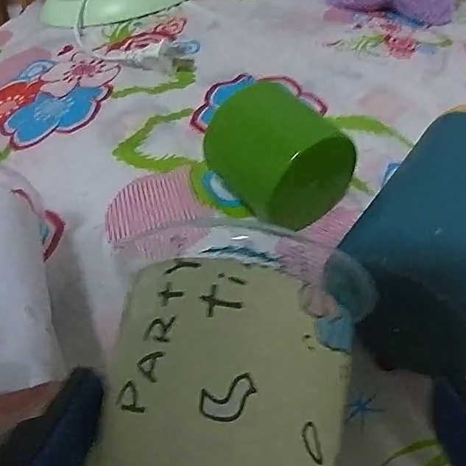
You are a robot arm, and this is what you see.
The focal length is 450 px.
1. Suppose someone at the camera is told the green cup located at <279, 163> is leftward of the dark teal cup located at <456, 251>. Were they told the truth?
yes
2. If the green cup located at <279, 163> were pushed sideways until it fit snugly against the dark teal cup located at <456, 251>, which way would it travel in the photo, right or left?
right
